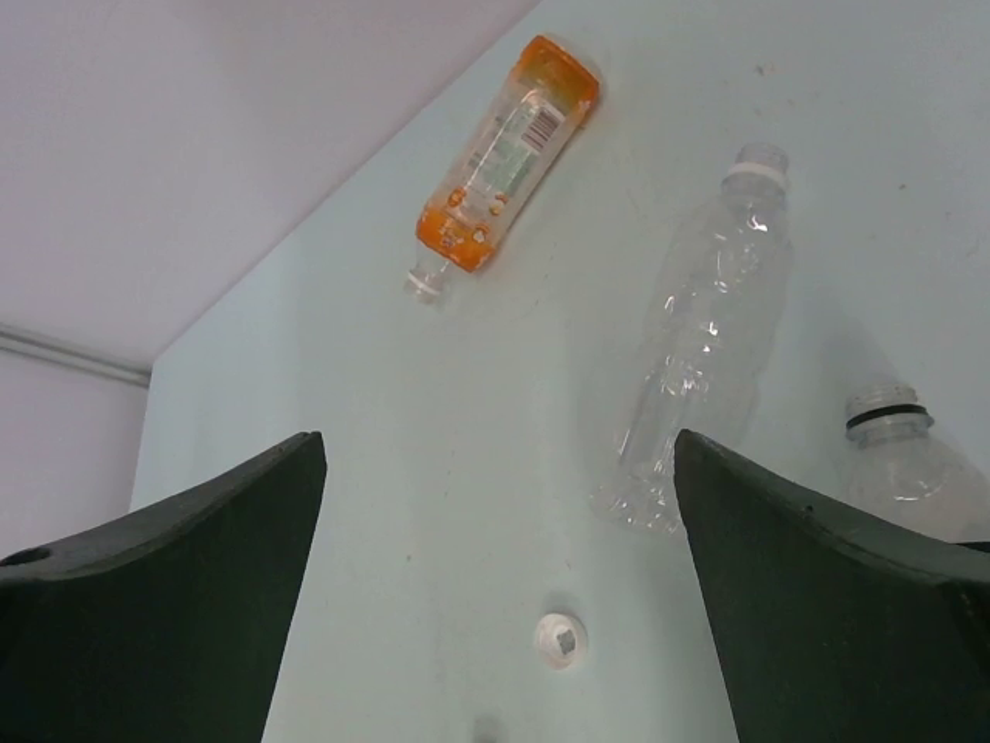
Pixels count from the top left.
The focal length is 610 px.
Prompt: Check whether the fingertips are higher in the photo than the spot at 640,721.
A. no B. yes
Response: B

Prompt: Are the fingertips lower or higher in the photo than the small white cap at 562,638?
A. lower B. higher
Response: B

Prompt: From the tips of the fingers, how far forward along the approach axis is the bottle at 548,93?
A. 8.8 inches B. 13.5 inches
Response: B

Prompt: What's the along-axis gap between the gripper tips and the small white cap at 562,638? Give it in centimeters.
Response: 2.0 centimeters.

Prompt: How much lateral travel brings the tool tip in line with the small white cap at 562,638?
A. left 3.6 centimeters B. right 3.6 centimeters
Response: B

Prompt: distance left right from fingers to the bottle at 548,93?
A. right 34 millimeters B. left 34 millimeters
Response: A

